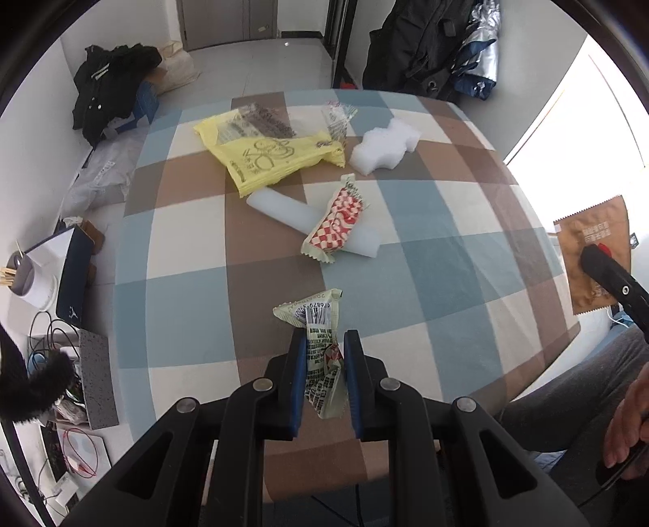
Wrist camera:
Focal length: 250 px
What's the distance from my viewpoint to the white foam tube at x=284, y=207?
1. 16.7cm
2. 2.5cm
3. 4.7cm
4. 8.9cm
1
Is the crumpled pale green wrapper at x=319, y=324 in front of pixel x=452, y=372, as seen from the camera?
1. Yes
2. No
1
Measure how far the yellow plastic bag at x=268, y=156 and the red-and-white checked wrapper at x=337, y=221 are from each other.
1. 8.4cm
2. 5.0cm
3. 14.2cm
1
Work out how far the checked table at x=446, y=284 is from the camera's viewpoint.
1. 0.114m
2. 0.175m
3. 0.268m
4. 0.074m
2
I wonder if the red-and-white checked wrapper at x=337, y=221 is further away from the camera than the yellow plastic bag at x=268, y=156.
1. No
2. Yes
1
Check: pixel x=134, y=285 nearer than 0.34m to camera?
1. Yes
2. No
1
